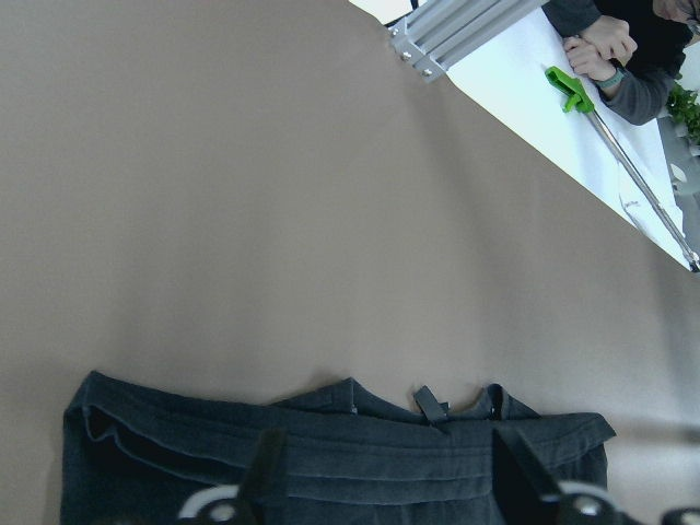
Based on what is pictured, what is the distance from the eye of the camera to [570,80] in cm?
104.3

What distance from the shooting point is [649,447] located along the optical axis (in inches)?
27.03

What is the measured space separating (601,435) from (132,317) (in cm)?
52.1

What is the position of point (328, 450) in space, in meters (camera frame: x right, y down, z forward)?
(-0.013, 0.113, 0.311)

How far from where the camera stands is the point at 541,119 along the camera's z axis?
930 millimetres

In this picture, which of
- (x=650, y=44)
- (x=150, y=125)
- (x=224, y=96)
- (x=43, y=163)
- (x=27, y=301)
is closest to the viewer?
(x=27, y=301)

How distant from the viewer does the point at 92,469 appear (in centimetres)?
22.4

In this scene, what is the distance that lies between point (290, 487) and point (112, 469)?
0.10m

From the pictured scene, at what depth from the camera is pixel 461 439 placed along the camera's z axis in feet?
1.31

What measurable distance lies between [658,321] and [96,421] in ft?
3.04

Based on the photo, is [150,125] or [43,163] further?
[150,125]

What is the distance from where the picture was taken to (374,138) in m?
0.46

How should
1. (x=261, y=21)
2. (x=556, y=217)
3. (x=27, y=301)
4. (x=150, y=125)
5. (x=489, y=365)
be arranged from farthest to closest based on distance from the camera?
(x=556, y=217) → (x=489, y=365) → (x=261, y=21) → (x=150, y=125) → (x=27, y=301)

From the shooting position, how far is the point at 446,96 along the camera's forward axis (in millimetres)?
567

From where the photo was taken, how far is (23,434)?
21.4cm

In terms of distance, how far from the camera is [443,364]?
17.03 inches

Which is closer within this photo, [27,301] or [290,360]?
[27,301]

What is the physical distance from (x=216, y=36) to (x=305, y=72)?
8.2cm

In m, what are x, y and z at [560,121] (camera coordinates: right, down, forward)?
(0.412, -0.281, 0.998)

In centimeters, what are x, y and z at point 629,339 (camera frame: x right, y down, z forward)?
(41.5, 11.1, 75.6)

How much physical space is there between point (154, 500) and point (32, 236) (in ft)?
0.45

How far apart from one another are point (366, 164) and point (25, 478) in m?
0.33

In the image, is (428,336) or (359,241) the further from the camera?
(428,336)
